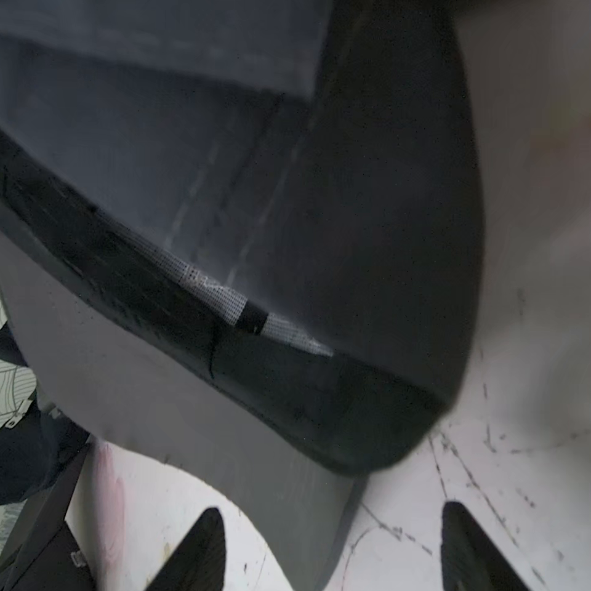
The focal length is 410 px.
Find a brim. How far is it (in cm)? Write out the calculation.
Location: (306, 545)
Endpoints: (9, 317), (343, 545)
Span in the image = √((343 − 9)² + (545 − 317)²) = 404 px
Actual span ≈ 16.5 cm
Depth = focal length × actual span / span in the image = 410 × 16.5 / 404 = 16.7 cm
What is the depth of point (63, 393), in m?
0.198
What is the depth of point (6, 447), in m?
0.460
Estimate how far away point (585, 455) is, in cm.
10.1
